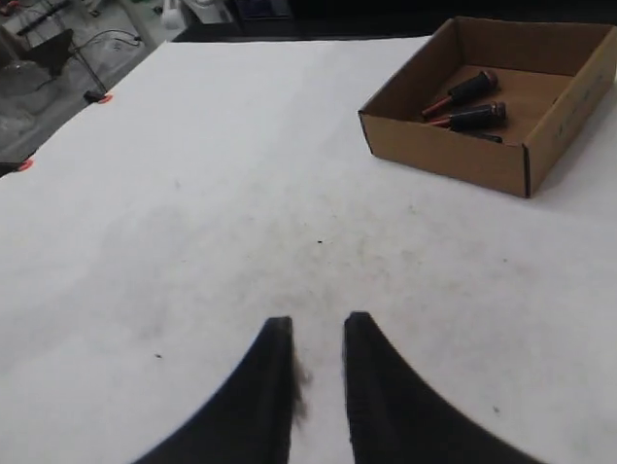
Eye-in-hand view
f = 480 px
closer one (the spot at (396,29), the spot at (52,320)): The spot at (52,320)
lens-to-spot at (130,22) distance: 258.1 cm
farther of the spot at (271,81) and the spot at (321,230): The spot at (271,81)
